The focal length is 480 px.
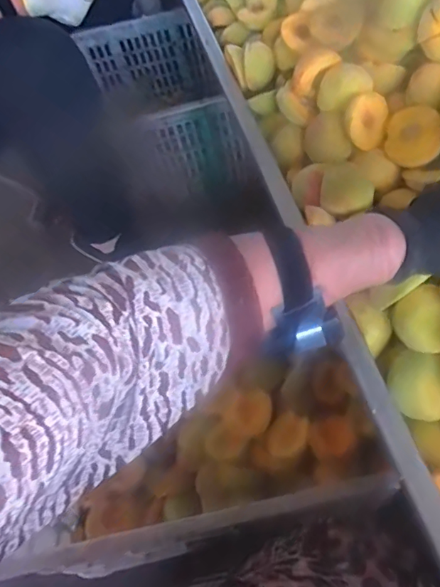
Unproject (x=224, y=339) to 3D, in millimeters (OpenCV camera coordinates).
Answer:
(5, 29, 315)

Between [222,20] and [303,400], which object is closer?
[303,400]

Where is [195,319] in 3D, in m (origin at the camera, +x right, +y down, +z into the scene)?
(-0.014, 0.015, 0.300)

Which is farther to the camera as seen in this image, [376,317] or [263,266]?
[376,317]

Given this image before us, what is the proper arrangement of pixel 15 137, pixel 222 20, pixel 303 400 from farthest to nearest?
pixel 15 137 > pixel 222 20 > pixel 303 400

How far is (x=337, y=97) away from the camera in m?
0.498

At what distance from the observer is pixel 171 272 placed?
0.997 ft

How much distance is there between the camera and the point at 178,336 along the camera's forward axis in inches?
11.89

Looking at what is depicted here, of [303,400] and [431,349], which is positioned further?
[303,400]

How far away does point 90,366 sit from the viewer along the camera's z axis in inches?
10.36

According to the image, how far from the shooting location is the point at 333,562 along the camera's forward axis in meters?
0.413

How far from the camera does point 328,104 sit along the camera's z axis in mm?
515

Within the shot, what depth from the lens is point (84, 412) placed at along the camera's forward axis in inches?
10.14

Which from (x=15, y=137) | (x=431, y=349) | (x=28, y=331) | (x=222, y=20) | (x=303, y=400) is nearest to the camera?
(x=28, y=331)

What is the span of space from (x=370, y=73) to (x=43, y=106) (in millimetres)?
807

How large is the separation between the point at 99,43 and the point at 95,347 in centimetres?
105.8

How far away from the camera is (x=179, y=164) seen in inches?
41.25

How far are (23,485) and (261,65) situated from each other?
0.586 metres

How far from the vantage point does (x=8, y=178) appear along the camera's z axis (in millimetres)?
1213

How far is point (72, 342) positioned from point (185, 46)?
1078mm

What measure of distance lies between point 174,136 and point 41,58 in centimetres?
27.5

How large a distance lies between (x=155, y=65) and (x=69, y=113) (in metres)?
0.238

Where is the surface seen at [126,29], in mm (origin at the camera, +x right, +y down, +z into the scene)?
(-216, -617, 1103)
